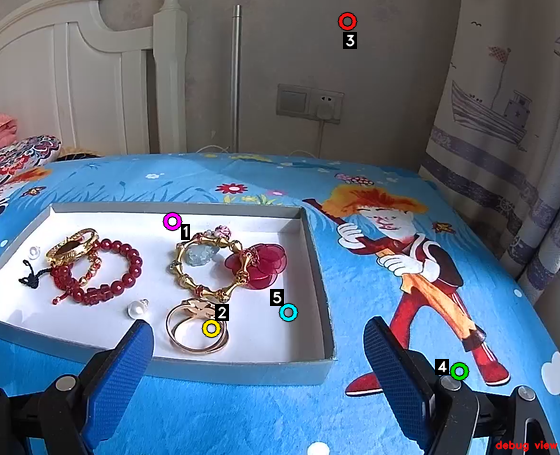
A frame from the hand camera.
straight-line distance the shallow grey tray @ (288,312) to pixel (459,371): 146 millimetres
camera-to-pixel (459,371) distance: 175 millimetres
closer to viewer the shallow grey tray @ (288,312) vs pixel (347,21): the shallow grey tray @ (288,312)
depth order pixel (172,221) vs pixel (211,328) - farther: pixel (172,221)
